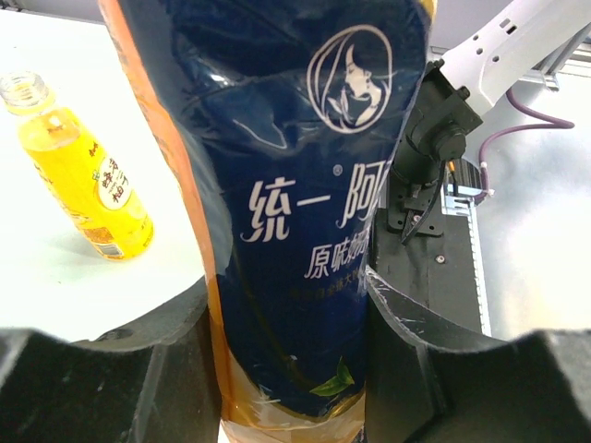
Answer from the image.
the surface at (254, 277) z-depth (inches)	3.1
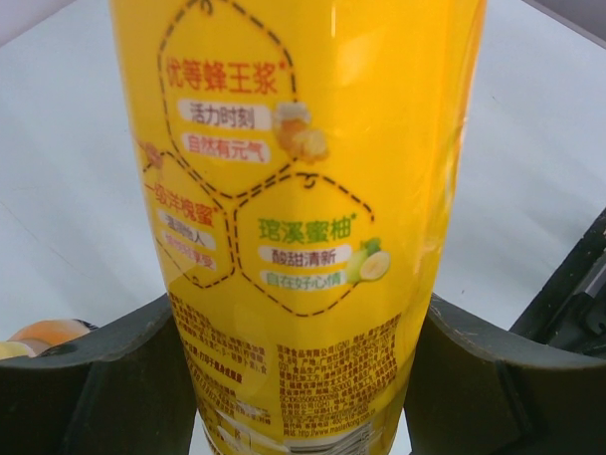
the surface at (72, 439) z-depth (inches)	2.4
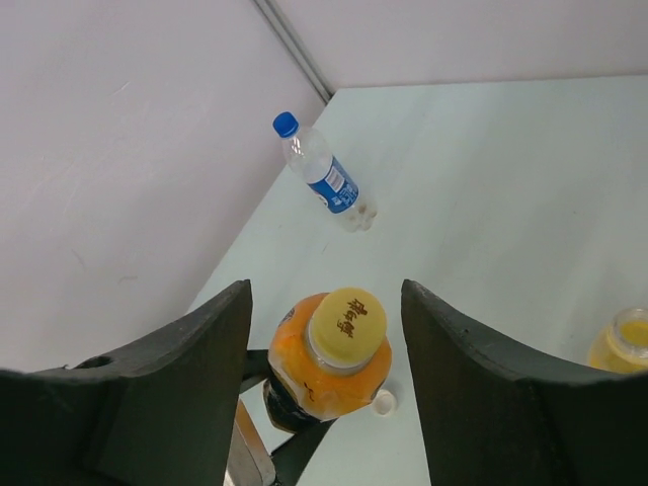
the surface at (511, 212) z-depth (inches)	21.1
